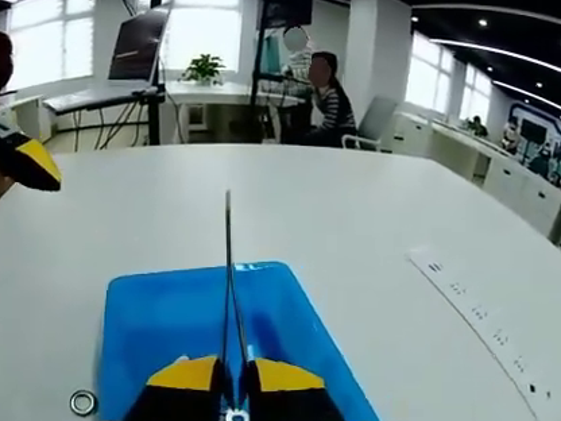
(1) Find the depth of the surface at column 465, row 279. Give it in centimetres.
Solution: 30.5
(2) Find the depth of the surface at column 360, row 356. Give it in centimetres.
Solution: 19.5
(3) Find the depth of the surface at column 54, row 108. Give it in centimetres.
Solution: 46.9
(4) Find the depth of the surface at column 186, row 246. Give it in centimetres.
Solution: 28.4
